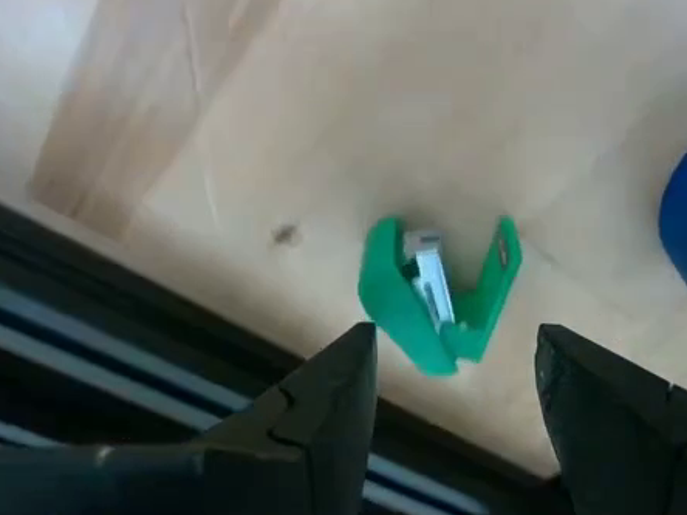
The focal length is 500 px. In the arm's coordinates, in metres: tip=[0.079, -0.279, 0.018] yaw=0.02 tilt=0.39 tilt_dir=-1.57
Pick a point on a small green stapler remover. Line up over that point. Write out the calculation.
Small green stapler remover: pixel (440, 291)
Where the gripper would land: (450, 314)
Offset right in the image ≈ -0.003 m
Offset up in the image ≈ 0.005 m
Image right, in the arm's axes = (cos(yaw), sin(yaw)) = (cos(0.02), sin(0.02)) = (1.000, 0.020)
Image up, in the arm's axes = (-sin(yaw), cos(yaw)) = (-0.020, 1.000)
Move = offset right × image right + offset up × image up = -0.003 × (1.000, 0.020) + 0.005 × (-0.020, 1.000) = (-0.003, 0.005) m
Goal = tip + move = (0.079, -0.279) + (-0.003, 0.005) = (0.076, -0.274) m
Length of the move = √((-0.003)² + 0.005²) = 0.006 m
Already lined up (within 0.02 m)? 0.006 < 0.02, so yes
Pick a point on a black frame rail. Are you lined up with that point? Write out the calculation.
Black frame rail: pixel (92, 324)
Where the gripper would land: (450, 314)
Offset right in the image ≈ -0.088 m
Offset up in the image ≈ -0.008 m
Image right, in the arm's axes = (cos(yaw), sin(yaw)) = (cos(0.02), sin(0.02)) = (1.000, 0.020)
Image up, in the arm's axes = (-sin(yaw), cos(yaw)) = (-0.020, 1.000)
Move = offset right × image right + offset up × image up = -0.088 × (1.000, 0.020) + (-0.008) × (-0.020, 1.000) = (-0.088, -0.010) m
Goal = tip + move = (0.079, -0.279) + (-0.088, -0.010) = (-0.009, -0.289) m
Length of the move = √((-0.088)² + (-0.010)²) = 0.089 m
Lined up (within 0.02 m)? 0.089 ≥ 0.02, so no
